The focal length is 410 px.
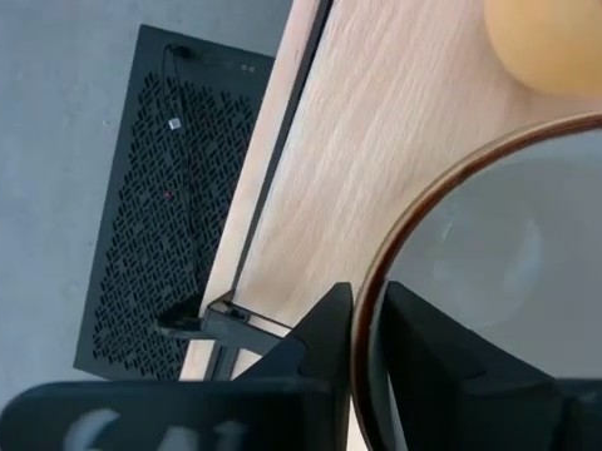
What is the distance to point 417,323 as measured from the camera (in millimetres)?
77

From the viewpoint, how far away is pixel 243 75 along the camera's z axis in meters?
0.610

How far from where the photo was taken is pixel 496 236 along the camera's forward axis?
113mm

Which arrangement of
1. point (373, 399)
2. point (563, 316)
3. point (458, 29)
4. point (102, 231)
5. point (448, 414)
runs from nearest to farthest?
point (448, 414) < point (373, 399) < point (563, 316) < point (458, 29) < point (102, 231)

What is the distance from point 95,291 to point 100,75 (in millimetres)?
861

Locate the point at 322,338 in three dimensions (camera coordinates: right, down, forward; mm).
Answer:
(4, 20, 72)

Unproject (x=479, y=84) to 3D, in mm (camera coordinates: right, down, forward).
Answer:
(77, -61, 170)

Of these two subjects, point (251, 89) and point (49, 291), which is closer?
point (251, 89)

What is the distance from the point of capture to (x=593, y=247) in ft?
0.364

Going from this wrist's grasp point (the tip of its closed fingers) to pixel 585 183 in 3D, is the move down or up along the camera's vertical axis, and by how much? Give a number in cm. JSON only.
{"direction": "up", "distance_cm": 3.1}

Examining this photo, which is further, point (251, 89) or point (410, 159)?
point (251, 89)

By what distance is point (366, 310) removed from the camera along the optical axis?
9.1cm

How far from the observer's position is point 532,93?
167mm

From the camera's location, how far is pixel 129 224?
2.274ft

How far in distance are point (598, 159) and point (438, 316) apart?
62 mm

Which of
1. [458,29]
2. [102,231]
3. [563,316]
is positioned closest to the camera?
[563,316]

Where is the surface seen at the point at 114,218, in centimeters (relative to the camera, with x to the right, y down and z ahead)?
(-31.0, -1.2, 69.9)

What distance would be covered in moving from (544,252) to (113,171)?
0.690m

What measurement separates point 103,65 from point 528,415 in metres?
1.505

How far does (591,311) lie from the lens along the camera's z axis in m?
0.115

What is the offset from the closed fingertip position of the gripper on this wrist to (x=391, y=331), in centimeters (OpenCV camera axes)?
(0.3, 0.3, -2.0)

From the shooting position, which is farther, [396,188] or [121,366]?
[121,366]

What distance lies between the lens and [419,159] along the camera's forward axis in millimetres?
179

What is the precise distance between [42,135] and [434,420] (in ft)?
5.266

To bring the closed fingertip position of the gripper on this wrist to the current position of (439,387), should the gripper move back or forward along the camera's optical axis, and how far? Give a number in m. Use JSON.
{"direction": "back", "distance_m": 0.047}

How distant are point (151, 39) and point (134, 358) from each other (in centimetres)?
53.2

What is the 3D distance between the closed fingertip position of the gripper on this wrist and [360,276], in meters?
0.085
